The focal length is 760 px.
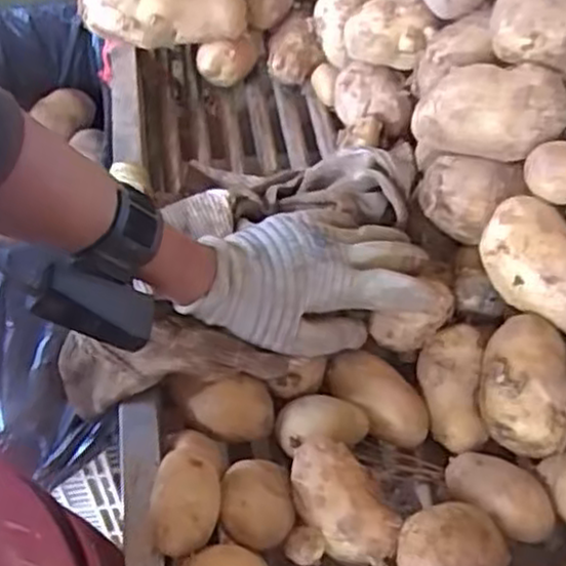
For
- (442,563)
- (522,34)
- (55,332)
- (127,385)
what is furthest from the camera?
(55,332)

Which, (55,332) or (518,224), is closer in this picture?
(518,224)

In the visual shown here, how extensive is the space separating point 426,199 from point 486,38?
0.12 meters

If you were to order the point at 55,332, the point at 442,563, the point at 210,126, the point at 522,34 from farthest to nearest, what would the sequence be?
the point at 210,126, the point at 55,332, the point at 522,34, the point at 442,563

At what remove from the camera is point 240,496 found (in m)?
0.45

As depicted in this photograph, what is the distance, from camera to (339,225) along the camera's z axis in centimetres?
55.9

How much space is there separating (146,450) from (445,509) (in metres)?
0.19

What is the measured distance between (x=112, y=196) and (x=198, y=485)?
0.17 metres

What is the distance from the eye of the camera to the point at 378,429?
1.692ft

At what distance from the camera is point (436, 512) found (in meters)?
0.45

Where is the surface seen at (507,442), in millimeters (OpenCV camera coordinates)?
(146, 105, 501)

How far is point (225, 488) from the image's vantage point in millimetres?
452

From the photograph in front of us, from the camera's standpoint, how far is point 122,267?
1.480 ft

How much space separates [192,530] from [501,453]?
0.22 metres

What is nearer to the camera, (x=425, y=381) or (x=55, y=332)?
(x=425, y=381)

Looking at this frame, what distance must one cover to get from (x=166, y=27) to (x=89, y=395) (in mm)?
383

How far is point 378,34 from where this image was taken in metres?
0.68

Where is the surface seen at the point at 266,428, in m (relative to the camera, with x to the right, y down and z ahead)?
(-0.012, 0.100, 0.519)

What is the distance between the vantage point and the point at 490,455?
50.9 centimetres

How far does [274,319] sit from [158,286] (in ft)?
0.27

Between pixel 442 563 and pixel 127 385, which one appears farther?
pixel 127 385

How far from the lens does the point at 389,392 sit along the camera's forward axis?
529 mm

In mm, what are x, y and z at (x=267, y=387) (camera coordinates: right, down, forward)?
(-11, 74, 533)
